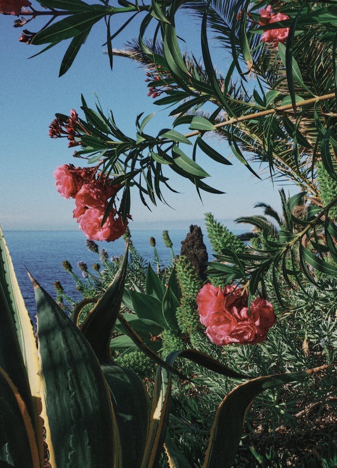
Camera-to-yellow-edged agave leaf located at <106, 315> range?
Approximately 1.98 metres
